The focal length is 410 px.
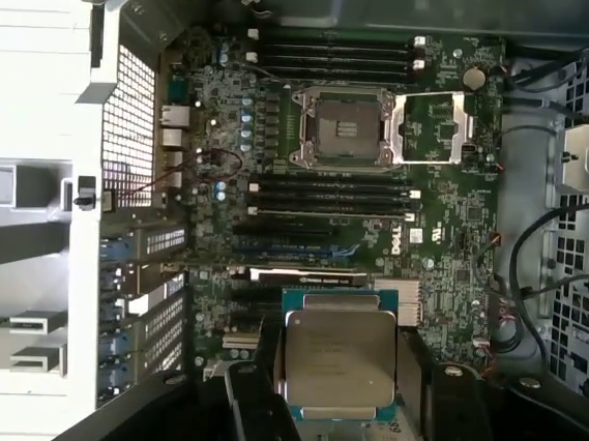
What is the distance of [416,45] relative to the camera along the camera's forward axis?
0.351m

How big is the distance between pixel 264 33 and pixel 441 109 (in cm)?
17.5

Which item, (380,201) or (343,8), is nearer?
(343,8)

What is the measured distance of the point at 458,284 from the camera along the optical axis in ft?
1.236

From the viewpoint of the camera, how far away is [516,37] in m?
0.365

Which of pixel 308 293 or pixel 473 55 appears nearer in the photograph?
pixel 308 293

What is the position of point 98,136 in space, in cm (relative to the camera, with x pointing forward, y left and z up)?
(22.9, 10.8, 4.7)

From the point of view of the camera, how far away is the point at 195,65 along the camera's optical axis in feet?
1.227

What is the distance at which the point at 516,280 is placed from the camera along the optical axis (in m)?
0.371

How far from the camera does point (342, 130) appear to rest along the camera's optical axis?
1.217 ft

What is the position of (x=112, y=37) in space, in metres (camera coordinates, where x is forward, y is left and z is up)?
(0.242, 0.107, 0.108)

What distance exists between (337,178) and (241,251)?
0.111 metres

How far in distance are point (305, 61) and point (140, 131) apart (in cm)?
16.0

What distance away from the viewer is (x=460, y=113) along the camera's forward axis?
13.27 inches

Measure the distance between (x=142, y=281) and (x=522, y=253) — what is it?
343 mm

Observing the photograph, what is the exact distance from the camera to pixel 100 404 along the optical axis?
248 mm

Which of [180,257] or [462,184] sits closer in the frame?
[180,257]

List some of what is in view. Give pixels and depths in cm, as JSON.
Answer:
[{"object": "cpu", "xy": [340, 364], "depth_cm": 15.8}, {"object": "green board", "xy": [447, 226], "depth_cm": 37.5}]
